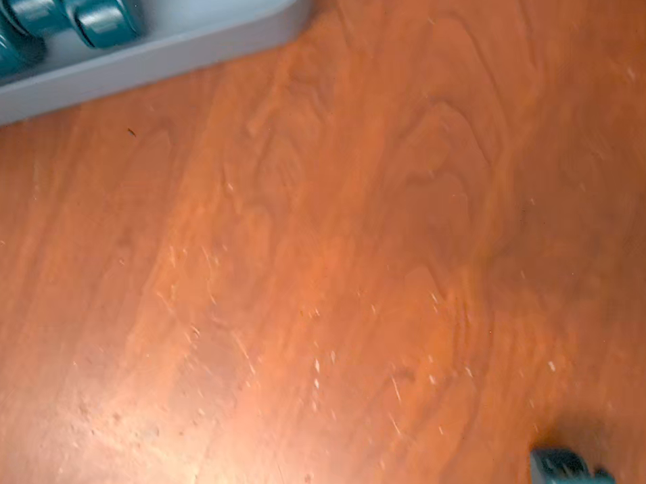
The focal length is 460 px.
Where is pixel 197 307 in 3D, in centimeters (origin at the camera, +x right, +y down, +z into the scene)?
(-6.6, 3.3, 23.6)

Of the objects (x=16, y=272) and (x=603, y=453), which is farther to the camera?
(x=16, y=272)

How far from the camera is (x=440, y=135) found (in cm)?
23.2

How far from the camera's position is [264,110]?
0.240 metres

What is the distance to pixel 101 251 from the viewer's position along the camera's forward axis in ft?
0.796

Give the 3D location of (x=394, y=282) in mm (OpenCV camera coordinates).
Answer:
(36, 20, 229)

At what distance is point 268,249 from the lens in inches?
9.26

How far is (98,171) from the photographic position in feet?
0.805

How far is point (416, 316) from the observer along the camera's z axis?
0.226 meters

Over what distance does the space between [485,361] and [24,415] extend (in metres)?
0.243

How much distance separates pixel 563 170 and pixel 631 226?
0.135 ft

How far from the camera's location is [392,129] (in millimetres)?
234

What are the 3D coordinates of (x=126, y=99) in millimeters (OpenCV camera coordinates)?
(-104, -70, 246)

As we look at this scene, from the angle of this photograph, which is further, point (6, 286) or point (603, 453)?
point (6, 286)

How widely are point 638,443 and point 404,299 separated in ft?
0.422

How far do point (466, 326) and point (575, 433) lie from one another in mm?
70

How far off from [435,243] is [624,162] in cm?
9.7

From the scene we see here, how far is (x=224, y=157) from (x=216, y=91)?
0.106ft

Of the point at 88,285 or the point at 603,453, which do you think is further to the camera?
the point at 88,285

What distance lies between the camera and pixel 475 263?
0.741 ft

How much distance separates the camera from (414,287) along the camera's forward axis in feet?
0.746
